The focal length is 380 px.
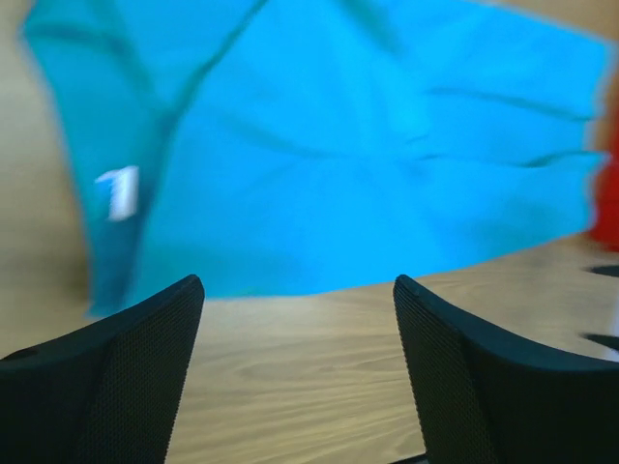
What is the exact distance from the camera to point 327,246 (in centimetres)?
28.5

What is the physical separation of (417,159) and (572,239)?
13.87 inches

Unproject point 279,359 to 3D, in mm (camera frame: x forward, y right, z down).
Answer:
(286, -25, 92)

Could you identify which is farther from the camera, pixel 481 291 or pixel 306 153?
pixel 481 291

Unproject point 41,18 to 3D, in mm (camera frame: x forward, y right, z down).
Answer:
(174, -126, -101)

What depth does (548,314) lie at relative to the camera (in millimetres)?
529

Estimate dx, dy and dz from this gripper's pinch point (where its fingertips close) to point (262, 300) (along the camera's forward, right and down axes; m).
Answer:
(0.121, -0.029, 0.026)

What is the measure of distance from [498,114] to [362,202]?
197 millimetres

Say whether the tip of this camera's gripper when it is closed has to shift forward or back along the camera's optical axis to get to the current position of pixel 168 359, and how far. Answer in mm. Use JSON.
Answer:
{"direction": "back", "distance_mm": 34}

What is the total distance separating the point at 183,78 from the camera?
8.24 inches

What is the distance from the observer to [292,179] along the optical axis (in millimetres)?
258

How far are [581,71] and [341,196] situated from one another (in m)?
0.385

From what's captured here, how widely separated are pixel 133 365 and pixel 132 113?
0.508 feet

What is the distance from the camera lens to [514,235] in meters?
0.431

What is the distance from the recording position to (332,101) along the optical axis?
26.5 centimetres

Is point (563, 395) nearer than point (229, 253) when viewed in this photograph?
Yes

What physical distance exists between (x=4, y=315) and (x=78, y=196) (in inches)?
2.73

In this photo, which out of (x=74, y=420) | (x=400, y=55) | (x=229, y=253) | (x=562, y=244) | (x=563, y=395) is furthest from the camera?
(x=562, y=244)

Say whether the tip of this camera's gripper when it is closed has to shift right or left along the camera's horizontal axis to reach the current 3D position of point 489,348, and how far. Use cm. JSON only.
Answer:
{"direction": "right", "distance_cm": 4.3}

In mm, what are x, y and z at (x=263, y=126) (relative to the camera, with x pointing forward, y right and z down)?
(239, -31, -70)

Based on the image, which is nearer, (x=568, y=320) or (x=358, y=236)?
(x=358, y=236)

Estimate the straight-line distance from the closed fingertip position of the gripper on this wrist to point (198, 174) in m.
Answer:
0.110

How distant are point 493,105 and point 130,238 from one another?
13.86 inches

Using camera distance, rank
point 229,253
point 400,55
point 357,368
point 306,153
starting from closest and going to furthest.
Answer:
point 229,253 < point 306,153 < point 400,55 < point 357,368

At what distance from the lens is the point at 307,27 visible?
24.6 centimetres

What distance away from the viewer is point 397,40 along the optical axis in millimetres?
291

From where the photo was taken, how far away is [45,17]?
6.88 inches
